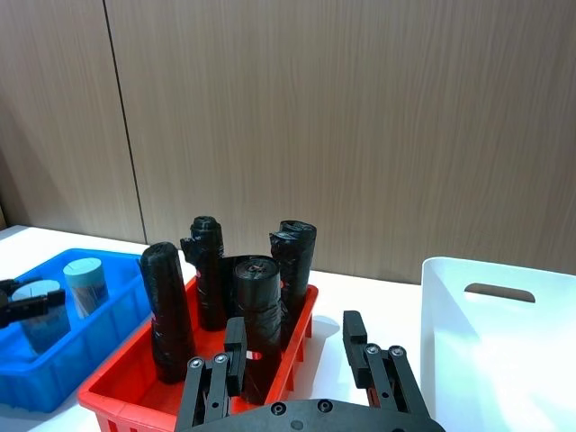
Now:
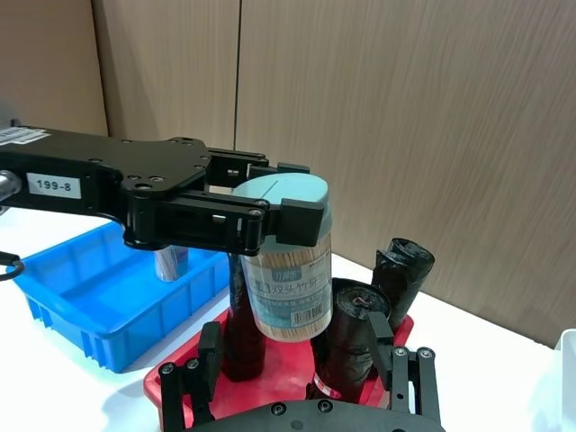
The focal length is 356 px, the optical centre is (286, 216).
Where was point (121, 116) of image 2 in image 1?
[11, 181]
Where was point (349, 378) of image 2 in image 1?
[262, 336]
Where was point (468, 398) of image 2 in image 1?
[377, 340]
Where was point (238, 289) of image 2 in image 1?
[154, 291]
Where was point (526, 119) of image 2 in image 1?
[364, 111]
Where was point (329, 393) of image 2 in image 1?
[252, 356]
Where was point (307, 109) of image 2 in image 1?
[195, 137]
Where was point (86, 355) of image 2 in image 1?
[13, 406]
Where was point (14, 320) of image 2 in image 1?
out of view
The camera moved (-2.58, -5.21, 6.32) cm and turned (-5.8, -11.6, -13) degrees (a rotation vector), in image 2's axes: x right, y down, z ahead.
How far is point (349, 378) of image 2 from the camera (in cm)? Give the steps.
Match in image 1: (262, 336)
Lens distortion: small
With the camera's turn undone = (262, 336) rotated by (5.8, 11.6, 13) degrees = (312, 297)
Shift in y = 297 - 378 = -81 px
Pixels from centre = 297 - 216 = 81 px
Depth = (focal length × move down - pixels from centre × move ahead) / shift = (356 × (-5.21) - 81 × 6.32) / (-81) = (-1854.76 - 511.92) / (-81) = -2366.68 / (-81) = 29.2 cm
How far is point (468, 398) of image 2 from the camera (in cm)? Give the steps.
Match in image 1: (377, 340)
Lens distortion: small
With the camera's turn undone = (377, 340) rotated by (5.8, 11.6, 13) degrees = (426, 334)
Shift in y = 334 - 398 = -64 px
Pixels from centre = 334 - 216 = 118 px
Depth = (focal length × move down - pixels from centre × move ahead) / shift = (356 × (-5.21) - 118 × 6.32) / (-64) = (-1854.76 - 745.76) / (-64) = -2600.52 / (-64) = 40.6 cm
